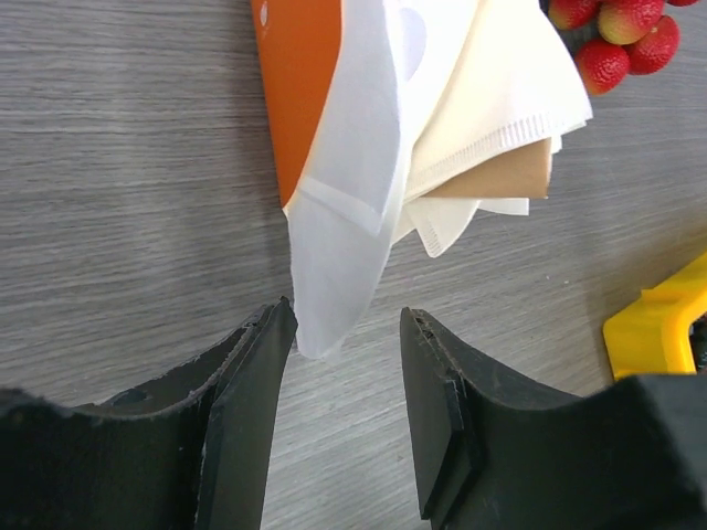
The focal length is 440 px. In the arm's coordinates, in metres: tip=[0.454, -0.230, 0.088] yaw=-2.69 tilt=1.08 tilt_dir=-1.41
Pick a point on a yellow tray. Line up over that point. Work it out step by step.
Yellow tray: at (646, 337)
Going straight down, the gripper lands at: (344, 320)
Error right in the picture ≈ 0.257 m
Error up in the picture ≈ -0.011 m
Picture right, in the arm's axes = (cos(yaw), sin(yaw)) = (cos(-2.69), sin(-2.69)) = (-0.900, -0.436)
Picture up, in the arm's axes = (-sin(yaw), cos(yaw)) = (0.436, -0.900)
Move = error right × picture right + error up × picture up = 0.257 × (-0.900, -0.436) + (-0.011) × (0.436, -0.900) = (-0.236, -0.102) m
Target = tip + move = (0.454, -0.230) + (-0.236, -0.102) = (0.218, -0.332) m
Length of the move = √((-0.236)² + (-0.102)²) = 0.257 m
Lined up before moving (within 0.02 m)? 0.257 ≥ 0.02, so no
